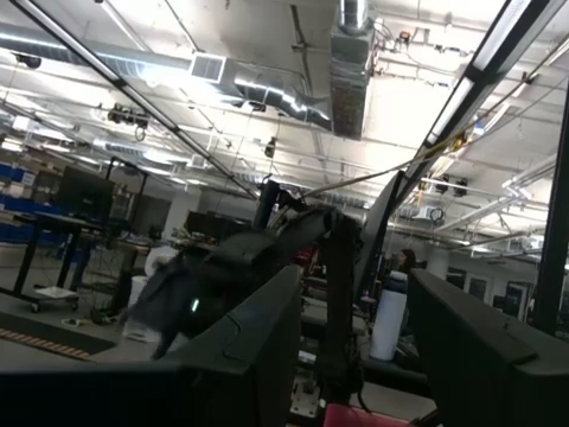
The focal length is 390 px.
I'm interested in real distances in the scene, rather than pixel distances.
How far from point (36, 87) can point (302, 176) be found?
11.271ft

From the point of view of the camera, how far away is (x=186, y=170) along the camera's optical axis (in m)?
5.489

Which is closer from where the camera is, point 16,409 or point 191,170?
point 16,409

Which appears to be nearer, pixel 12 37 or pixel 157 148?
pixel 12 37

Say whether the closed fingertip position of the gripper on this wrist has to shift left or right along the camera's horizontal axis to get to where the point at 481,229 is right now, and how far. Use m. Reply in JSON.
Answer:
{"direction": "right", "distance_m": 2.650}

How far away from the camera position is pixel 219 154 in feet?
17.728

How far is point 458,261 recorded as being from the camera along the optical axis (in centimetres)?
515.5

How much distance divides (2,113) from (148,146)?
5.898 feet

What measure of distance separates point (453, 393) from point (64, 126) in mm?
6170

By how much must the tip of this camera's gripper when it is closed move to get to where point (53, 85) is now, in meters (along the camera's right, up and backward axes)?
(-2.754, 1.539, -4.721)

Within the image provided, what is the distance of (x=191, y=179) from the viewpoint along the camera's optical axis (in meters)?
5.519

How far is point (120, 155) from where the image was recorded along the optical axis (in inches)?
216.69

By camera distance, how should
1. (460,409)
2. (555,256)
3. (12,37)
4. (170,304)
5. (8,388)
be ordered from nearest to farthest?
(8,388)
(460,409)
(170,304)
(555,256)
(12,37)

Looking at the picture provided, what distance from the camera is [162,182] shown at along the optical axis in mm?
5528

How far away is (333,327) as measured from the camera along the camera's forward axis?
0.710 m

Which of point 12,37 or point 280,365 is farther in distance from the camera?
point 12,37

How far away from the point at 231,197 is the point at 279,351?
17.992 ft

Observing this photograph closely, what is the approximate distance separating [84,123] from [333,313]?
5.558 metres

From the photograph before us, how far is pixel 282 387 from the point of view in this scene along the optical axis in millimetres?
78

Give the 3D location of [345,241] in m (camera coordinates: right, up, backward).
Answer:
(0.106, -0.048, -0.656)

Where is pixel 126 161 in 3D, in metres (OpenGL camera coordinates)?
(-2.165, 0.710, -5.508)

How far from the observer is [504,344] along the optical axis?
60 mm

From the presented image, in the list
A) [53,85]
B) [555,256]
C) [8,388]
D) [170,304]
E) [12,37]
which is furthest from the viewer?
[53,85]

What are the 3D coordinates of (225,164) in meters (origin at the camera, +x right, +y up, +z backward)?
(-0.807, 0.688, -5.487)

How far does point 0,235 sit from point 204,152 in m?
2.423

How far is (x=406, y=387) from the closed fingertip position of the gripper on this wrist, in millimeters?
991

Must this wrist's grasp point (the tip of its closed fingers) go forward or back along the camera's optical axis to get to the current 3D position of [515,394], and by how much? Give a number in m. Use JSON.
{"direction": "back", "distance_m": 0.054}
